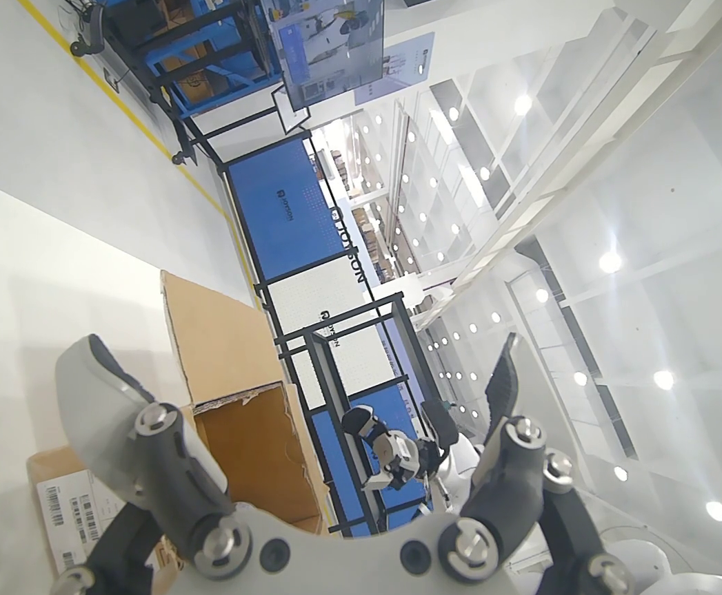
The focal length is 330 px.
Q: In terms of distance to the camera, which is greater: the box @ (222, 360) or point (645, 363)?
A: point (645, 363)
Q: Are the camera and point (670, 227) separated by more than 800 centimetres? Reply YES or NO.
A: NO
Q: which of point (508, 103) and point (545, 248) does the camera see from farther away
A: point (545, 248)
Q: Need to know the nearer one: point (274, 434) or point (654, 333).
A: point (274, 434)
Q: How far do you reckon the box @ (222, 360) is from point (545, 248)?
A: 586 centimetres
